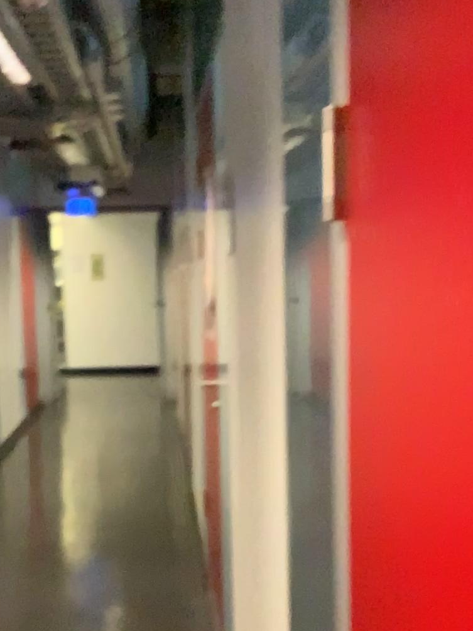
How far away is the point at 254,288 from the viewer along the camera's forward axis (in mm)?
2188

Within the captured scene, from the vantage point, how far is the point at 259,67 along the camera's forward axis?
2.11m

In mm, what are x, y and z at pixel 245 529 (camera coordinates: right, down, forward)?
(23, 524, 2468)

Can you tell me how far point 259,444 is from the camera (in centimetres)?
221

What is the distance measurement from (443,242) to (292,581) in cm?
108

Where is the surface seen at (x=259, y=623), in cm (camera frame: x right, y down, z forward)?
(6, 72, 236)

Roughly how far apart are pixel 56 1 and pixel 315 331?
261cm

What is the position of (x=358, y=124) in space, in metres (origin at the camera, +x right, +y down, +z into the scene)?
(0.11, -0.17, 0.91)

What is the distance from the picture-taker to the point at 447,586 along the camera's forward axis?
77 cm

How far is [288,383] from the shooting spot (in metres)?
1.69

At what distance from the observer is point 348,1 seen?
942 mm

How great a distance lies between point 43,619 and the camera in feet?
13.7

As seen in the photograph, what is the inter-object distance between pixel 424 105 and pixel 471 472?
0.28 metres

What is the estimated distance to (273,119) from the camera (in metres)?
2.12

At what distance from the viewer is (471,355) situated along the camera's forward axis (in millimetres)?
720
